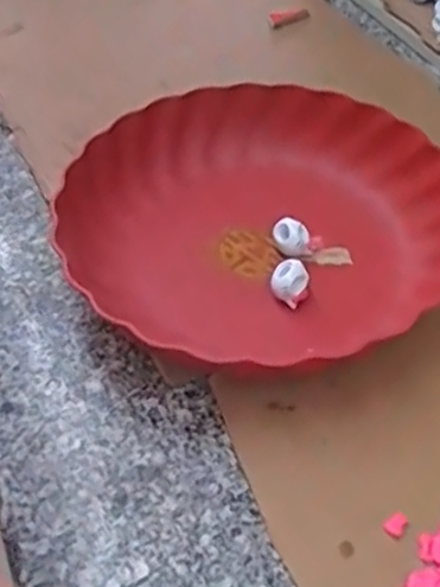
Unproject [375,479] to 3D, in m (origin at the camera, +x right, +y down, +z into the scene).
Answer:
(0.077, 0.092, 0.365)

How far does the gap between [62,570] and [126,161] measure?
0.882 feet

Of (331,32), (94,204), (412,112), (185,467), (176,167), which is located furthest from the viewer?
(331,32)

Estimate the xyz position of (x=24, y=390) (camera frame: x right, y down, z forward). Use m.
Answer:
(-0.111, 0.055, 0.413)

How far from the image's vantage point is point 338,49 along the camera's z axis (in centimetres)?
65.9

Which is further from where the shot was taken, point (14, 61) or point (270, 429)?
point (14, 61)

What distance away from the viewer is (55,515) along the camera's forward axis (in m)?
0.362

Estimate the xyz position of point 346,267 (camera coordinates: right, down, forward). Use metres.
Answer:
(0.081, -0.017, 0.469)

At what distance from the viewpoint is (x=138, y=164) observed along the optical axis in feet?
1.652

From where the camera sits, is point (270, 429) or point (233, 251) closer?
point (270, 429)

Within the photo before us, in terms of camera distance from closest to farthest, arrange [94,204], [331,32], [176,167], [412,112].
[94,204], [176,167], [412,112], [331,32]

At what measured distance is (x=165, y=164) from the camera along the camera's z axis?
1.685ft

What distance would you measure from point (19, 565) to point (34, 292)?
175 millimetres

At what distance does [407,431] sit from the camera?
38.3 cm

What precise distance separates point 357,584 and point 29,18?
1.998 ft

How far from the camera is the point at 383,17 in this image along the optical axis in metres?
0.683

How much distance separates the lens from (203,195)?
0.516 meters

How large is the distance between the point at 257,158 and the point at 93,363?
0.665ft

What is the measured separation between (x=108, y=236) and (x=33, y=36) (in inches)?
13.54

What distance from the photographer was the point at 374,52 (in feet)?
2.144

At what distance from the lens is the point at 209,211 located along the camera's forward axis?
509 millimetres

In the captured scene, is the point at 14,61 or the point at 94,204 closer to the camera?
the point at 94,204

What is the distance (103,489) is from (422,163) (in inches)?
11.28
